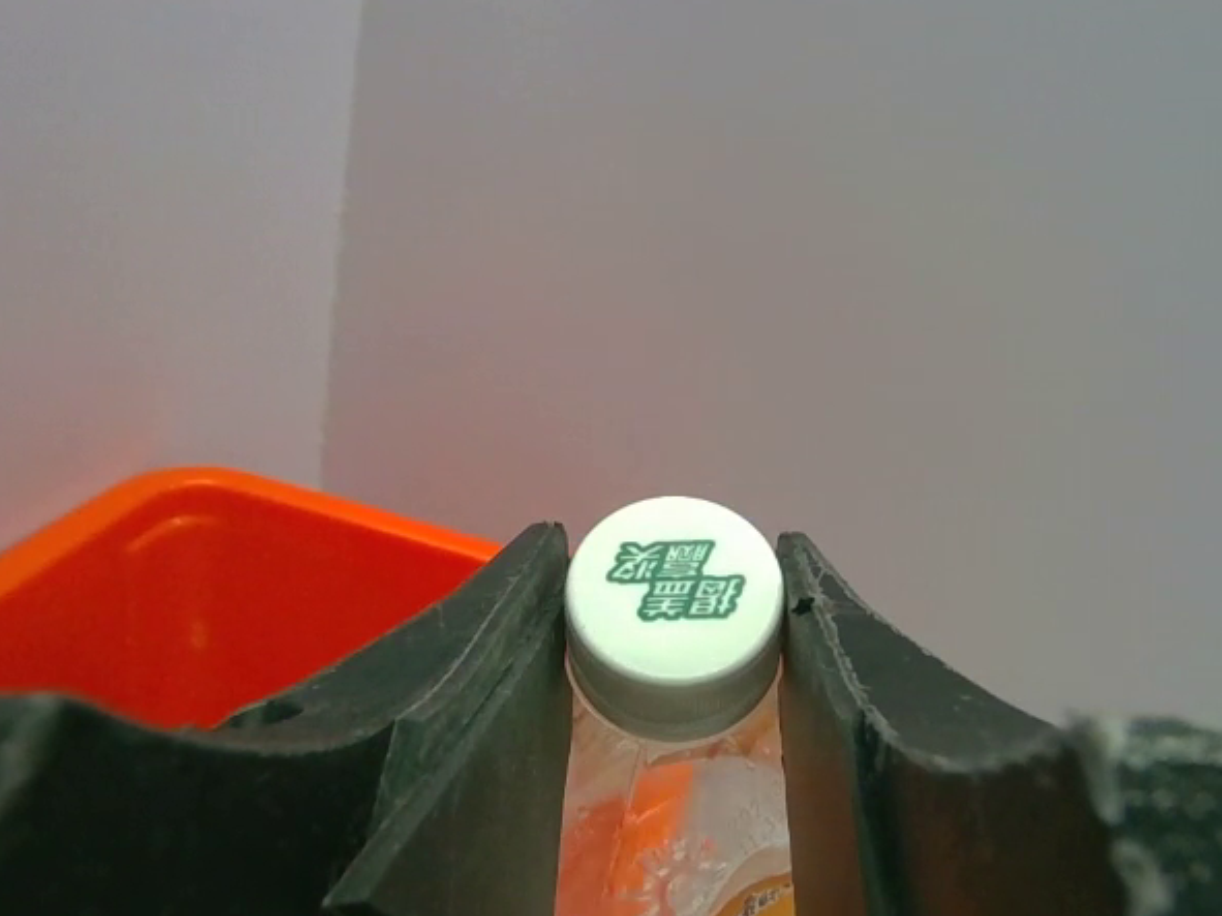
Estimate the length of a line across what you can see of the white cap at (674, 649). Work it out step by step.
Physical size: about 3.3 cm
Opposite edges: (674, 497), (674, 741)
Apparent size = 741 - 497 = 244 px
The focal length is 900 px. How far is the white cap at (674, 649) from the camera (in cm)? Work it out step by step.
Distance from the camera = focal length * physical size / apparent size = 900 * 3.3 / 244 = 12.2 cm
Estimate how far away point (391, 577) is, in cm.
47.8
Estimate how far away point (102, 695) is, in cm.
42.9
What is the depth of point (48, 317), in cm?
37.1
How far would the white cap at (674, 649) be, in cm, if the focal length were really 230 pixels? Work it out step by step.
Distance from the camera = focal length * physical size / apparent size = 230 * 3.3 / 244 = 3.1 cm
